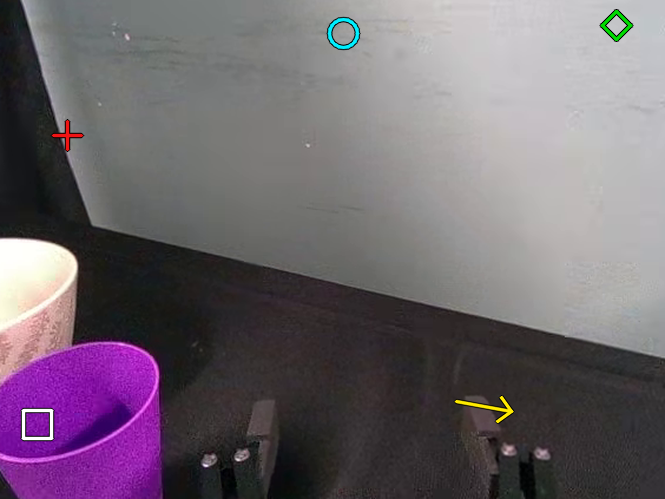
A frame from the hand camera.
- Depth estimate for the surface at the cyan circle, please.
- 62.4 cm.
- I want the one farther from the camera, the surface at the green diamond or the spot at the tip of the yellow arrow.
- The surface at the green diamond.
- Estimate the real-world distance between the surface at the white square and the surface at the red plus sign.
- 83.2 cm.
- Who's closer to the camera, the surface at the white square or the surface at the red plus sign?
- The surface at the white square.
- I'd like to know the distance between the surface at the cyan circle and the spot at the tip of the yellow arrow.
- 52.4 cm.
